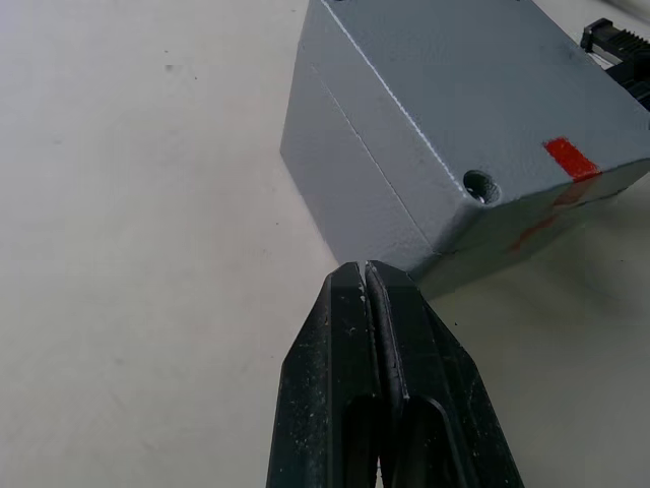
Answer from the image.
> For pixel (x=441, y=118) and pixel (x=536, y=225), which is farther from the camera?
Pixel (x=536, y=225).
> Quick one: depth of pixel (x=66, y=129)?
4.9in.
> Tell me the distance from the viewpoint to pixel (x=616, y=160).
3.6in.
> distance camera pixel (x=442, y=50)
3.8in.
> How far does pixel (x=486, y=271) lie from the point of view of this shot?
5.0in.
